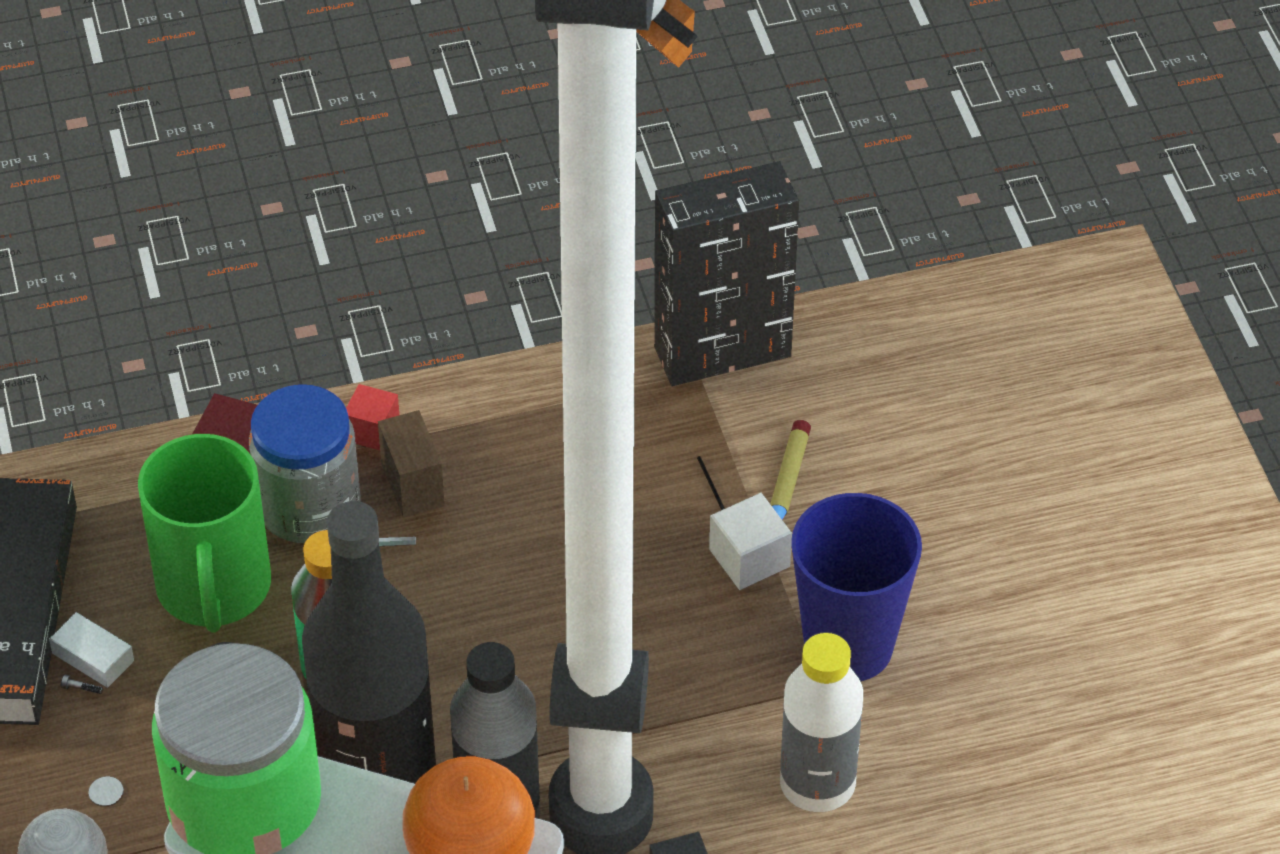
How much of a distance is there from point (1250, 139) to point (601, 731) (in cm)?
182.3

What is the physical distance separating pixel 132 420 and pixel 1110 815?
1518 millimetres

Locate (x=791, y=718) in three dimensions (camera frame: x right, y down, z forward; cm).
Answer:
(9.7, 18.6, 224.9)

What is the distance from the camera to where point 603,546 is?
6.785 feet

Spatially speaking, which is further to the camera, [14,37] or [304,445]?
[14,37]

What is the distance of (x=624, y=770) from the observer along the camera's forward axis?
88.38 inches

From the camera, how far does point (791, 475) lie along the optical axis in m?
2.477

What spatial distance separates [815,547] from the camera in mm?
2352

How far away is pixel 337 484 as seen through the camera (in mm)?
2409

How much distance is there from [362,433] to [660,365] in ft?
0.740

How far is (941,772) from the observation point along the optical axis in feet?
7.651

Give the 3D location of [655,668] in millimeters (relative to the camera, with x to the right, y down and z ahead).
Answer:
(10, 163, 2383)

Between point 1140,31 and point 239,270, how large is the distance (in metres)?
1.038

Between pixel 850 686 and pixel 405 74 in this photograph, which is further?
pixel 405 74

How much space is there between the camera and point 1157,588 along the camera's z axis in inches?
95.64

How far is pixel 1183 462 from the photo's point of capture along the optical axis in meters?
2.501

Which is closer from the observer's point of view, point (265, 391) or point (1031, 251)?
point (1031, 251)

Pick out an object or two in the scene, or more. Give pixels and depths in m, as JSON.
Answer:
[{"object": "block", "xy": [411, 463], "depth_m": 2.436}, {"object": "mug", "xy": [216, 552], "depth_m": 2.345}]
